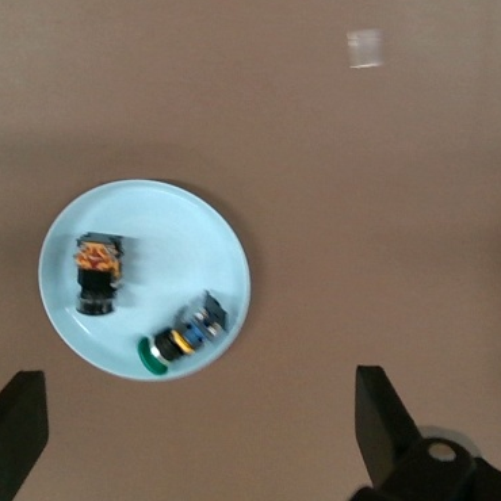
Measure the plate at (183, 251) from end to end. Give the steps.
True size ≈ 18.7 cm
Endpoints: (39, 280), (249, 280)
Size in the image = 249 - 39 = 210 px
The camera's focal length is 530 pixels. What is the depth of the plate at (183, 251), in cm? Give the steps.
Distance from the camera = focal length * true size / size in the image = 530 * 18.7 / 210 = 47.2 cm
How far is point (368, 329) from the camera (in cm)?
47.5
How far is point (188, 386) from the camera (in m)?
0.496
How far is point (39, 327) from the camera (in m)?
0.493
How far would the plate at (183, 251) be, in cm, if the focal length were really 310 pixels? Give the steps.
Distance from the camera = focal length * true size / size in the image = 310 * 18.7 / 210 = 27.6 cm
